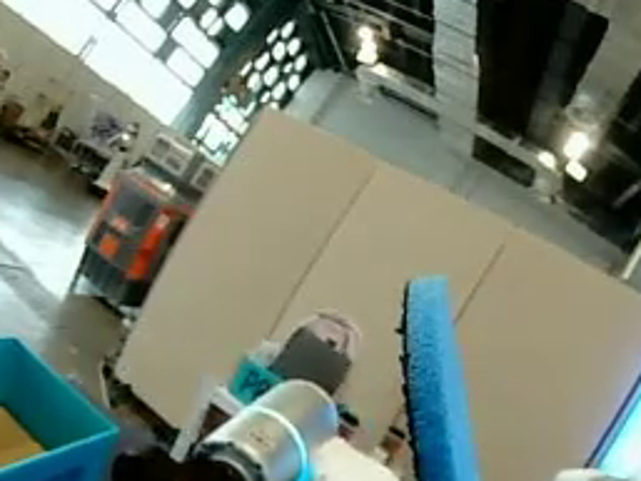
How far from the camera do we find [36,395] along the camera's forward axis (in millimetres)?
853

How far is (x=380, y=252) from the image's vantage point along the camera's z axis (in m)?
2.509

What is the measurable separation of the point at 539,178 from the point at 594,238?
125.5 cm

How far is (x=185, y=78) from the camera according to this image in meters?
8.501

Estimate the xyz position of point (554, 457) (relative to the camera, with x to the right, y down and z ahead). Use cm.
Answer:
(94.5, 88.8, 187.5)

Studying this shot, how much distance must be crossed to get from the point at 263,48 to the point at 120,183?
16.883 feet

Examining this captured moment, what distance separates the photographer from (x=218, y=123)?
8.727 meters

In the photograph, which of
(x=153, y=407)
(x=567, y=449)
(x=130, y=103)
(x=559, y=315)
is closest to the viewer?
(x=567, y=449)

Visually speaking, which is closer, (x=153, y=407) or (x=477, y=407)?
(x=477, y=407)

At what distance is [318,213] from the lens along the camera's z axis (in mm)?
2714

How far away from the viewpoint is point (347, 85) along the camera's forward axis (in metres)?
9.079

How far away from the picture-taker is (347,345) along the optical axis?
6.668ft

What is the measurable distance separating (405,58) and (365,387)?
7.056 m

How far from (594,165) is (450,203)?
5.616 metres

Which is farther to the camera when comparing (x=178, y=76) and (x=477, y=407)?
(x=178, y=76)

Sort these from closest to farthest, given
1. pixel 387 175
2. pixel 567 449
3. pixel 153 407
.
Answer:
pixel 567 449 < pixel 387 175 < pixel 153 407

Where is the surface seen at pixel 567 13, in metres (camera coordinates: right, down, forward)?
(2.337, -2.521, 4.780)

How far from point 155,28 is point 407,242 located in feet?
22.992

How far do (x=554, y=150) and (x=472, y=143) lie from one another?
136.7cm

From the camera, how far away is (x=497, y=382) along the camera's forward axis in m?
2.080

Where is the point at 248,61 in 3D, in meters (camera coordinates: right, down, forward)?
(-1.384, -3.075, 8.715)

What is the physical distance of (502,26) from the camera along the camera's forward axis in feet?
19.184

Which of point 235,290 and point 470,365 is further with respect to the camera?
point 235,290
